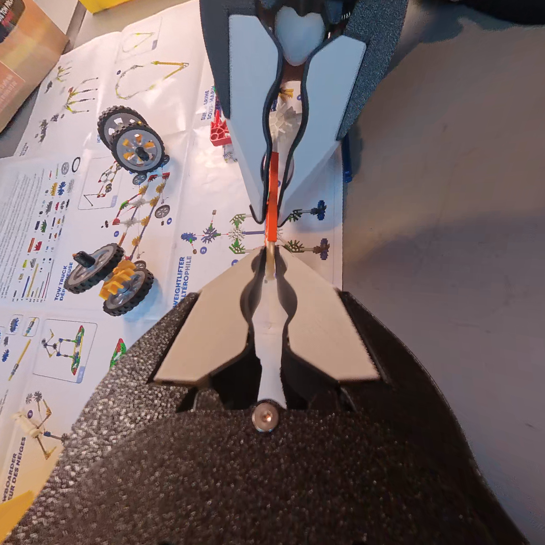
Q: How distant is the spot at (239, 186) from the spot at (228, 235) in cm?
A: 4.5 centimetres
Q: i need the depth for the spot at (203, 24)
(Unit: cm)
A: 10.7 centimetres
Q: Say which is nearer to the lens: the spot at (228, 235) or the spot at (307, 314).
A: the spot at (307, 314)
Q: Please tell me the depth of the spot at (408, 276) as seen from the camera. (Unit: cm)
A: 14.6 centimetres
